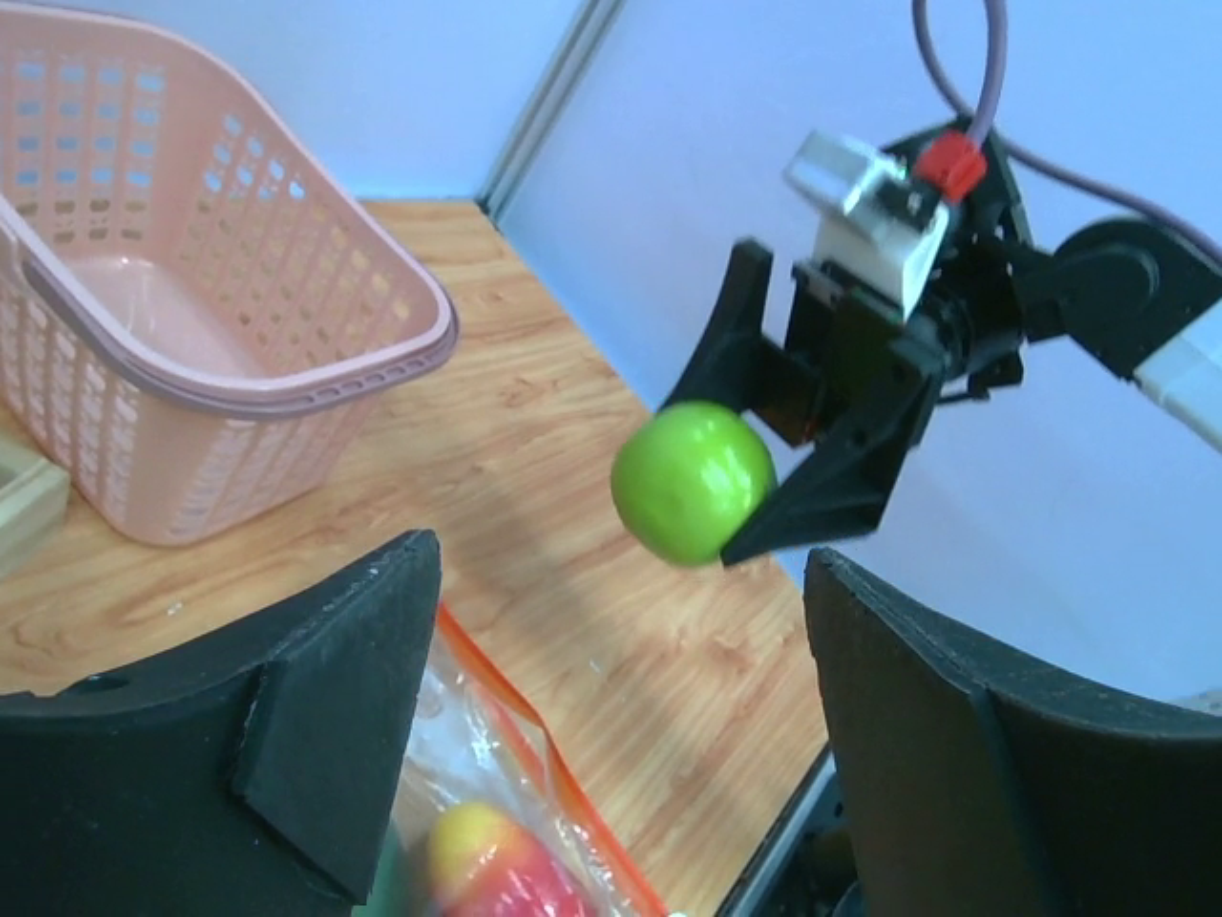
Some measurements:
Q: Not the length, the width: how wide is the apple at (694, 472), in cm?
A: Around 6.4cm across.
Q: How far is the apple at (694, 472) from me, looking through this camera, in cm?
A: 32.8cm or so.
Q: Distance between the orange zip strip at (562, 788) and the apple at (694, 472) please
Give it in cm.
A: ~28.0cm
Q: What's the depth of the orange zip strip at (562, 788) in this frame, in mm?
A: That's 496mm.
